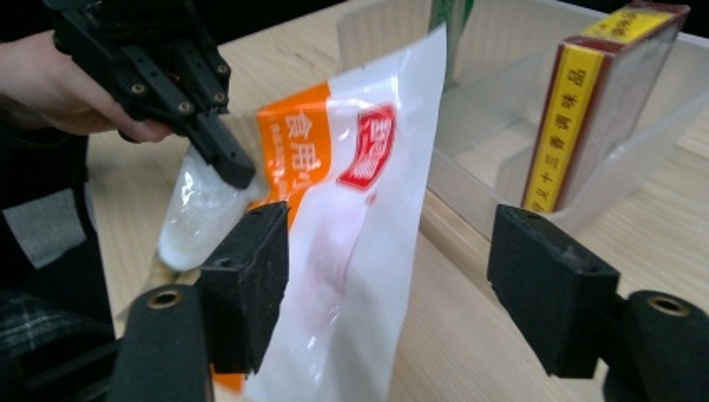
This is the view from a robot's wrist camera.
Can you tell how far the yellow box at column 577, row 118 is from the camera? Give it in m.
0.167
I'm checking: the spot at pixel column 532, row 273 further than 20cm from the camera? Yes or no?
No.
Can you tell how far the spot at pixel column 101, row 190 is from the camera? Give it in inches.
12.6
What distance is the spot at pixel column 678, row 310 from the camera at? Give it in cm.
6.0
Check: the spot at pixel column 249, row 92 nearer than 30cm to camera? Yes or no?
No.
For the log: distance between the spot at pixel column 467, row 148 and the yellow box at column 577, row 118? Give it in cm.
13.5
